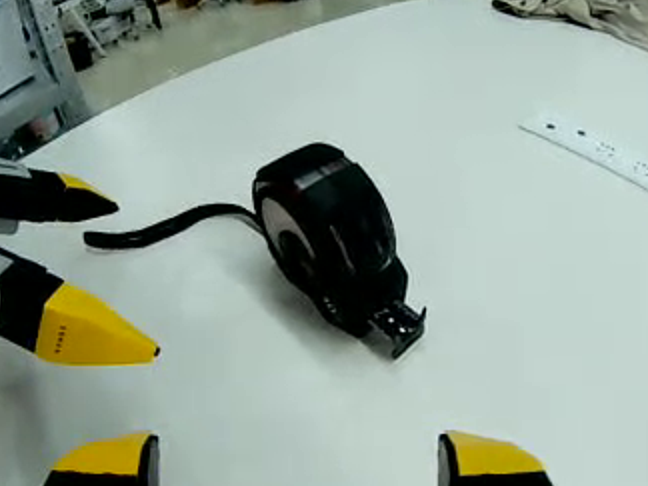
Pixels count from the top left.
Weighing pixel (383, 253) against pixel (201, 11) for camera distance, the nearer is pixel (383, 253).
In this image, the depth of pixel (269, 23) is roughly 348.2cm.
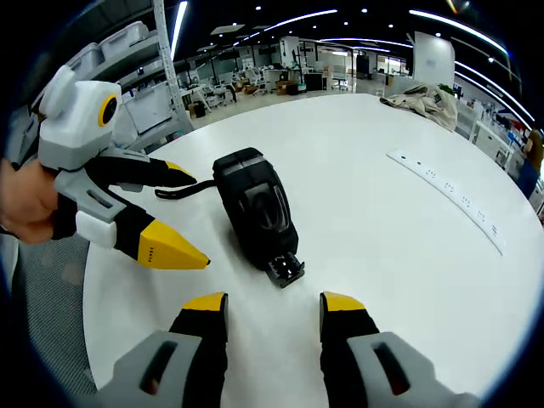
Weighing pixel (180, 233) against pixel (335, 65) for camera distance, the nearer is pixel (180, 233).
In this image, the depth of pixel (365, 245) is roughly 16.3cm.
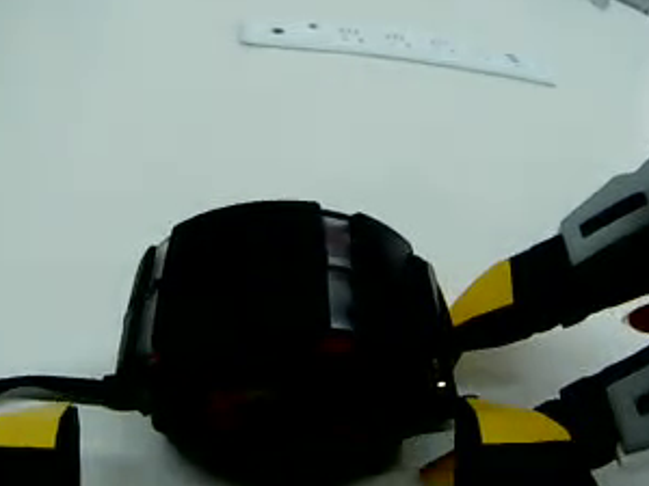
Weighing pixel (193, 22) against pixel (301, 195) for camera distance, the nearer is pixel (301, 195).
In this image, the depth of pixel (81, 143) is roughly 22.1cm.
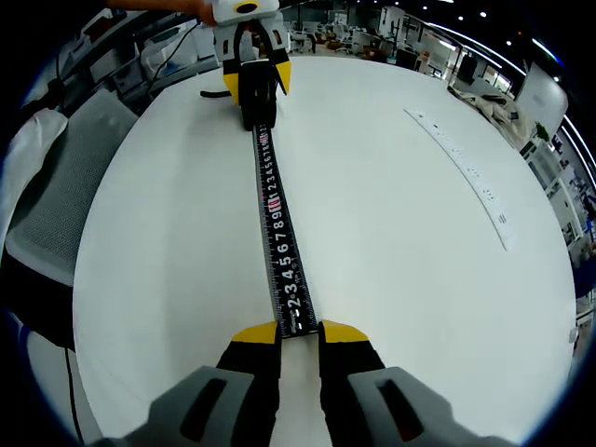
Weighing pixel (409, 304) against pixel (185, 158) for camera distance, the nearer is pixel (409, 304).
In this image, the depth of pixel (318, 129) is roughly 23.3cm.
